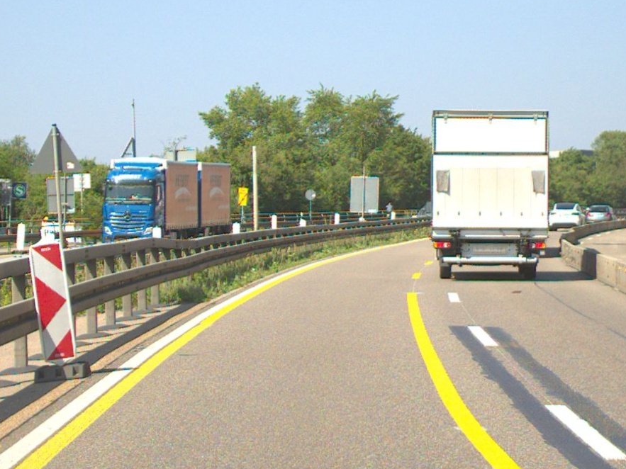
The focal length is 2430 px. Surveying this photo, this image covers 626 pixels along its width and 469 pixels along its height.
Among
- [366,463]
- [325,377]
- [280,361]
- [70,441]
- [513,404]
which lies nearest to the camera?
[366,463]

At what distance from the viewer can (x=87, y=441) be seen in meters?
15.4

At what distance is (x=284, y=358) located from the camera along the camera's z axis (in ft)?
76.3

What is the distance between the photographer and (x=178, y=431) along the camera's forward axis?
633 inches

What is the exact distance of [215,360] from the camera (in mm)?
22783

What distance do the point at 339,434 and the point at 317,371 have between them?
18.1ft

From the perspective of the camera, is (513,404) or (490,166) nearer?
(513,404)

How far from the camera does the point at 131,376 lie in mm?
20950

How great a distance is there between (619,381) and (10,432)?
6487mm

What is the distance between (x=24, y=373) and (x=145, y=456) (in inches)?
323

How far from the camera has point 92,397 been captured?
18502mm

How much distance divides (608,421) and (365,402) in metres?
2.35

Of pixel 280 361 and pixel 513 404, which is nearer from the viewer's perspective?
pixel 513 404

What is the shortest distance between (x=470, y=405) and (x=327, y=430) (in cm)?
219

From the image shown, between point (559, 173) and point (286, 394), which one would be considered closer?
point (286, 394)

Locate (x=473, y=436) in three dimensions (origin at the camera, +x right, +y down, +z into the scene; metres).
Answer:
(1.04, 1.31, 15.84)

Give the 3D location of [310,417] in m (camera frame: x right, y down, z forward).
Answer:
(-0.02, 1.29, 17.19)

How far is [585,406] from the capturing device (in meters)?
18.1

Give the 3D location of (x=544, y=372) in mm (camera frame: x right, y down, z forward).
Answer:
(2045, 1205, 21422)

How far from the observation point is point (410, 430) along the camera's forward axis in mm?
16159

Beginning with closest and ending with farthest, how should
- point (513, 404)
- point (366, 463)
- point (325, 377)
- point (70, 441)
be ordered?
1. point (366, 463)
2. point (70, 441)
3. point (513, 404)
4. point (325, 377)

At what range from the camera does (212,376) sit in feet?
68.7

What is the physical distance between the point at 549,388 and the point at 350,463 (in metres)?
6.02
